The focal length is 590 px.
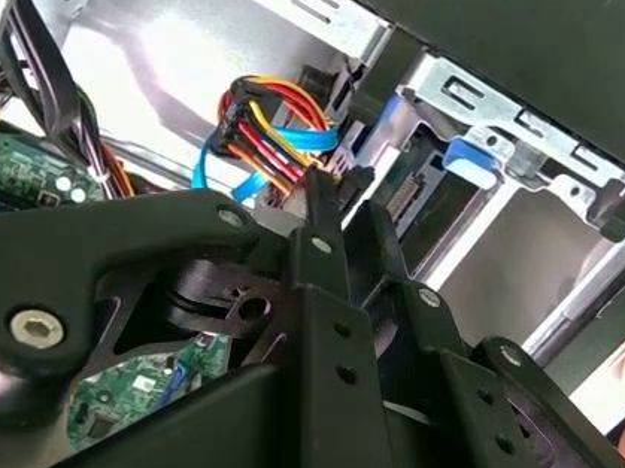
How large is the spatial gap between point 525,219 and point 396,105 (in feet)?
0.330

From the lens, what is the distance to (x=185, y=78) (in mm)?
318

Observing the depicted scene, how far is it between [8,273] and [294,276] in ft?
0.159

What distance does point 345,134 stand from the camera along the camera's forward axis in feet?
0.789

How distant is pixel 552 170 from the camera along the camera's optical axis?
0.622 ft

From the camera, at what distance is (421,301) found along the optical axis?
124mm

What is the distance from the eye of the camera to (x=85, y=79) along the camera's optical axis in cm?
31.3

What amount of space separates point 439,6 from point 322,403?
109 mm

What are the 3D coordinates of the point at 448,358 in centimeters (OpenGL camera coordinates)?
(2.3, -2.2, -10.2)

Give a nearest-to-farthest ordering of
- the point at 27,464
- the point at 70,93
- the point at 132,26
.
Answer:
the point at 27,464 < the point at 70,93 < the point at 132,26

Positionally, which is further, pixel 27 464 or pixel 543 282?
pixel 543 282

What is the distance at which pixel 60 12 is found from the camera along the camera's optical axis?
24.1 cm

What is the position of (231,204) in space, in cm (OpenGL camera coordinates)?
(-1.6, 0.6, -11.5)

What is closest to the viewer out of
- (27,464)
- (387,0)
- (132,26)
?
(27,464)

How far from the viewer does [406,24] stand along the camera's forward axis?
0.148 m

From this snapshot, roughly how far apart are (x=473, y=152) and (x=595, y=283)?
0.215ft

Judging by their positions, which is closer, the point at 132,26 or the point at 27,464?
the point at 27,464

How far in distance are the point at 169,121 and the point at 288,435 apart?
11.08 inches

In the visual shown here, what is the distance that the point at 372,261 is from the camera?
0.139 metres

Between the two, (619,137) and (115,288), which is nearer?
(115,288)

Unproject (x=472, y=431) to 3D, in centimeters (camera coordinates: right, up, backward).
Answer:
(2.3, -2.9, -8.5)

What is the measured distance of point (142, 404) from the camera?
40.8cm
